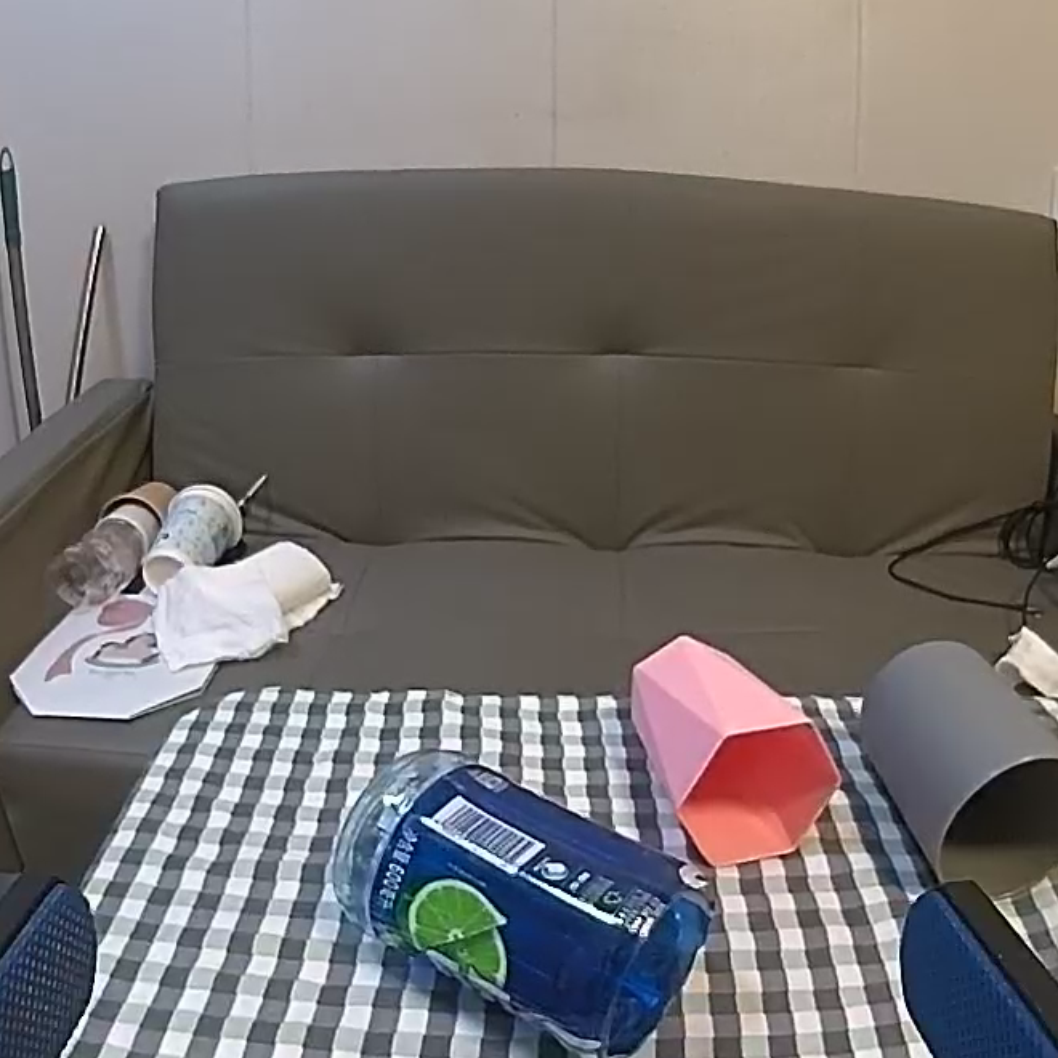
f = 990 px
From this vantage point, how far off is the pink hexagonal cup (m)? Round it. 0.39
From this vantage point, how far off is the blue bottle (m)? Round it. 0.27
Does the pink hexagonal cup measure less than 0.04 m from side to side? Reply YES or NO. NO
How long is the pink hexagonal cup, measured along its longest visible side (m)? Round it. 0.10
